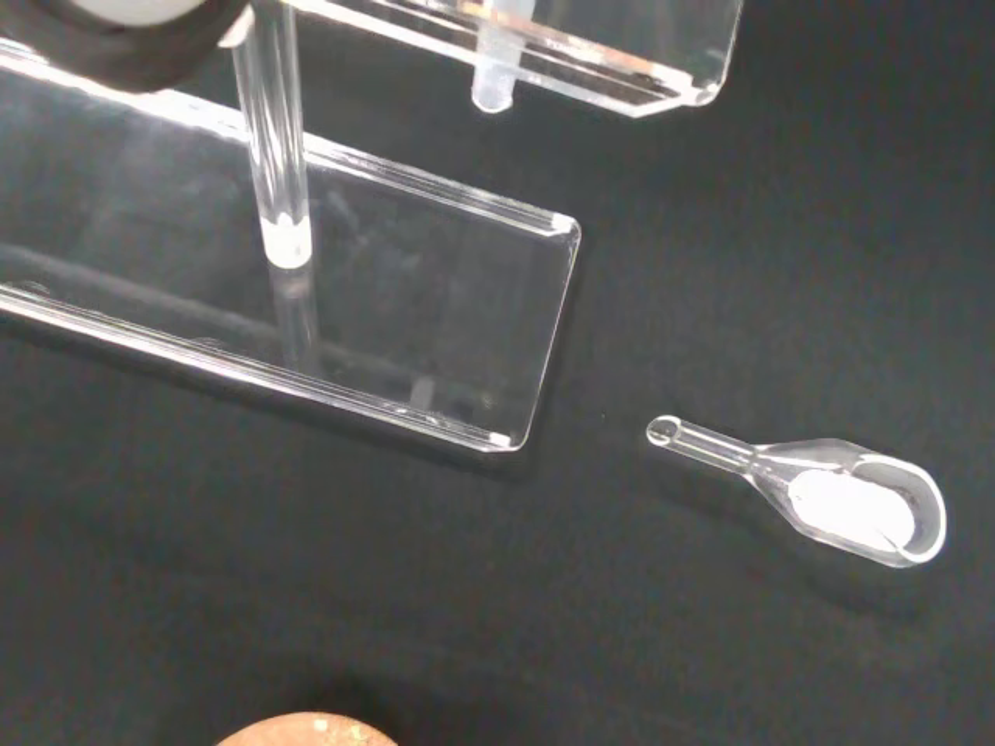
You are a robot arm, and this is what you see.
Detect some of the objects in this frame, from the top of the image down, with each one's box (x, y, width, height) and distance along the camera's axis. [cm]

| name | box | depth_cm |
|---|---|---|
| clear acrylic rack | [0, 0, 742, 452] | 34.1 |
| translucent plastic tube | [233, 0, 79, 269] | 23.9 |
| translucent plastic tube | [471, 0, 64, 113] | 17.0 |
| clear plastic scoop | [647, 417, 300, 150] | 32.8 |
| white powder | [788, 469, 128, 83] | 32.9 |

